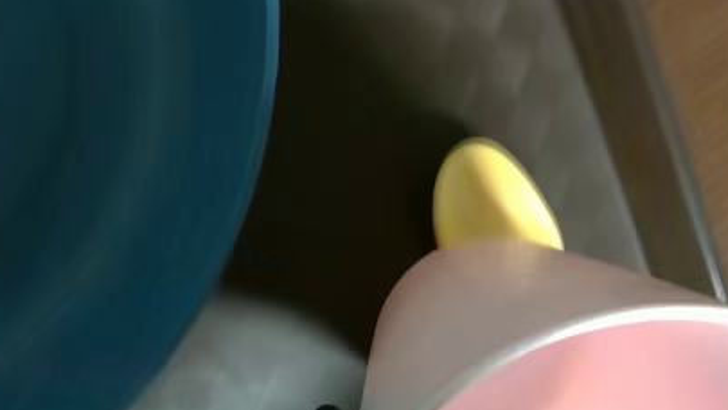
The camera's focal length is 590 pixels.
depth of the point at (381,117)	16.0 centimetres.
the point at (299,378) range from camera	15.5 centimetres.
proximity winner the point at (166,290) vs the point at (6,0)	The point at (166,290).
